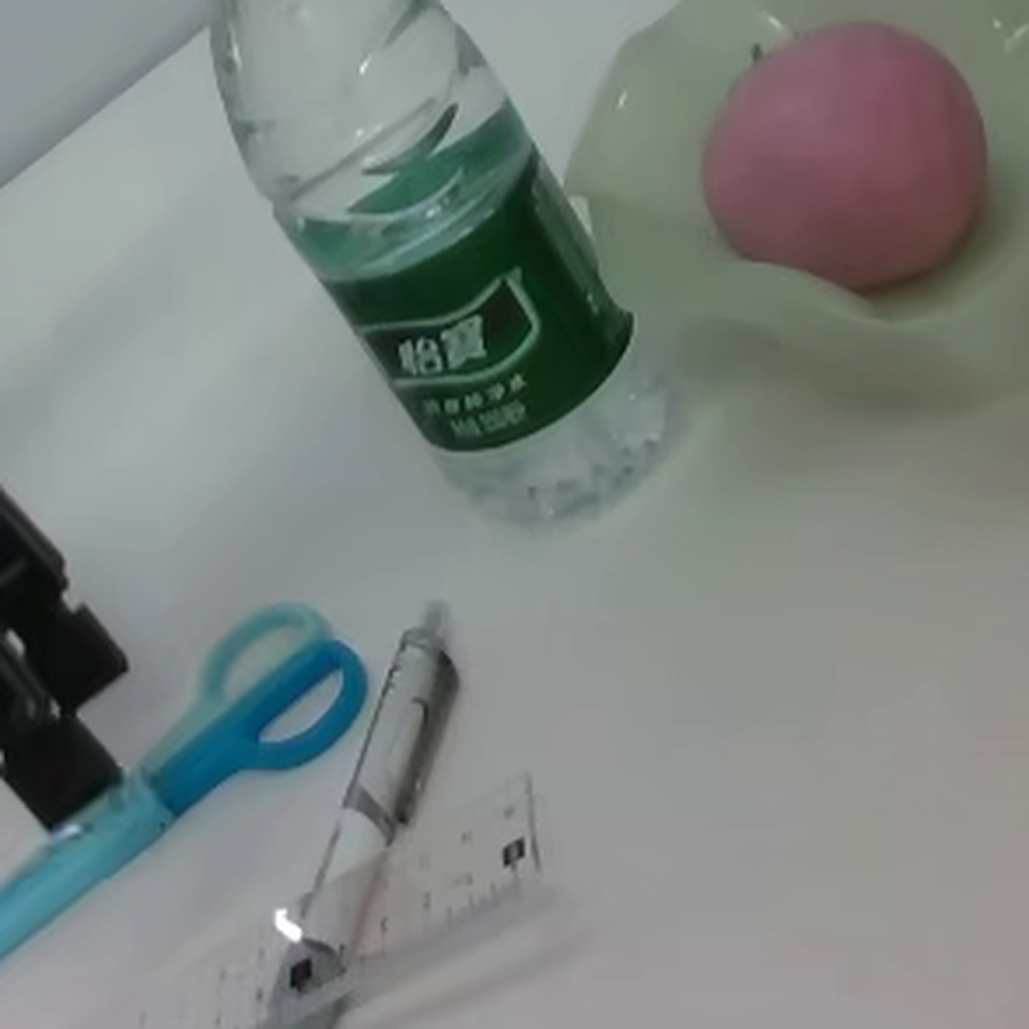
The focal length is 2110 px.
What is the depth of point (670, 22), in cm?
56.7
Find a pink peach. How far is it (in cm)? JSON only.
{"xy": [855, 155], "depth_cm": 48.1}
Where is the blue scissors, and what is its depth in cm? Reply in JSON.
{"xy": [159, 782], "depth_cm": 49.2}
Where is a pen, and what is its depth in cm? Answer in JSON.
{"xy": [390, 740], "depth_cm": 45.8}
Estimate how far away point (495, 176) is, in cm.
46.8
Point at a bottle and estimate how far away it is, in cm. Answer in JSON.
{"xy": [411, 208], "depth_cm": 46.3}
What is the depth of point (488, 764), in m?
0.453
